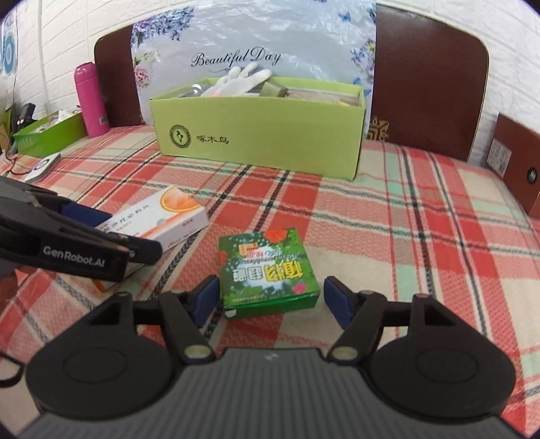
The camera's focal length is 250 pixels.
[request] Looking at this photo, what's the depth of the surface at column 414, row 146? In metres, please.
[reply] 0.38 m.
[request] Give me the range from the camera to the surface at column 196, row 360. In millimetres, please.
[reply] 54 mm.
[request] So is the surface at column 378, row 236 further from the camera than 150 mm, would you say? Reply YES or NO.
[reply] YES.
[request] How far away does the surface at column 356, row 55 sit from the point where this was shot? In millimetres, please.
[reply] 318 mm.
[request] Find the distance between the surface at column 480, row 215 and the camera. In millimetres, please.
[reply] 226 mm.
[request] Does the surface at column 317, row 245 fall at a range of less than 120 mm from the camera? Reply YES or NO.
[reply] NO.
